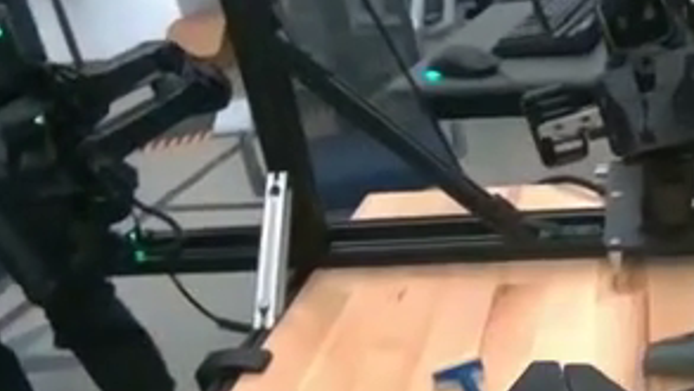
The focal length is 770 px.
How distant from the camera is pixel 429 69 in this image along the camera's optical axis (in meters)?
1.168

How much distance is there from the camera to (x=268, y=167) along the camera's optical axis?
0.768 meters

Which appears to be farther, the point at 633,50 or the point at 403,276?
the point at 403,276

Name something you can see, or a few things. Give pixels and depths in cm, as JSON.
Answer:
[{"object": "light wooden table", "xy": [368, 387], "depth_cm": 59.5}, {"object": "thin blue razor", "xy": [465, 387], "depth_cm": 55.6}]

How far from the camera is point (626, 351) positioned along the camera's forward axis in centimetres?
55.9

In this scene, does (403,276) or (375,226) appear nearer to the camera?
(403,276)

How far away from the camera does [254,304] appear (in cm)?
75.3

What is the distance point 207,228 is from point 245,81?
22.7 cm

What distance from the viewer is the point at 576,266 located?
695mm

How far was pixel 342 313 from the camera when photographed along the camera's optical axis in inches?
28.01

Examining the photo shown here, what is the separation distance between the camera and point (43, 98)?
816mm

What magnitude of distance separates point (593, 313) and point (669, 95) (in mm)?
225

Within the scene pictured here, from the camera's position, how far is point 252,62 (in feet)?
2.394

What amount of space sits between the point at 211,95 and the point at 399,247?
379 millimetres

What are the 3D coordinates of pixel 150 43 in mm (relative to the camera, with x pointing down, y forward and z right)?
(-178, 999, -226)

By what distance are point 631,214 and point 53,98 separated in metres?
0.572

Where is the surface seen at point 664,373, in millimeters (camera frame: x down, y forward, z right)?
(127, 514, 227)
